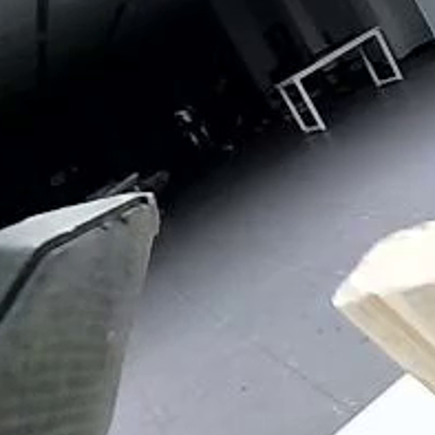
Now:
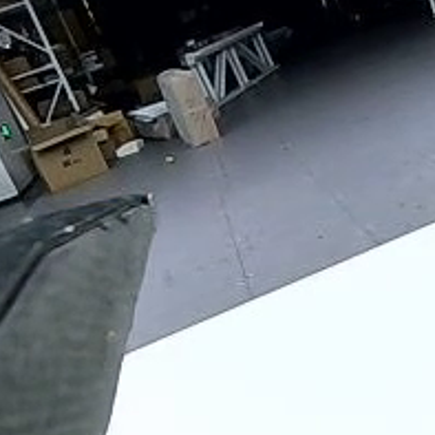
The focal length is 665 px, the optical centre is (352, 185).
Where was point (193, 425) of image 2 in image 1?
out of view
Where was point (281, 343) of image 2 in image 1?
out of view
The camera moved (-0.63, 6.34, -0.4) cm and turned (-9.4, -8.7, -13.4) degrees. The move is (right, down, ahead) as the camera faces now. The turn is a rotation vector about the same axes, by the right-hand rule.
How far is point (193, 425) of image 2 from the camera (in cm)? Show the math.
Match in image 1: out of view, so can't triangulate
Depth by eye: about 38.0 cm
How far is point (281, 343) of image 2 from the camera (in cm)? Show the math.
Match in image 1: out of view, so can't triangulate
Depth by eye: about 43.4 cm
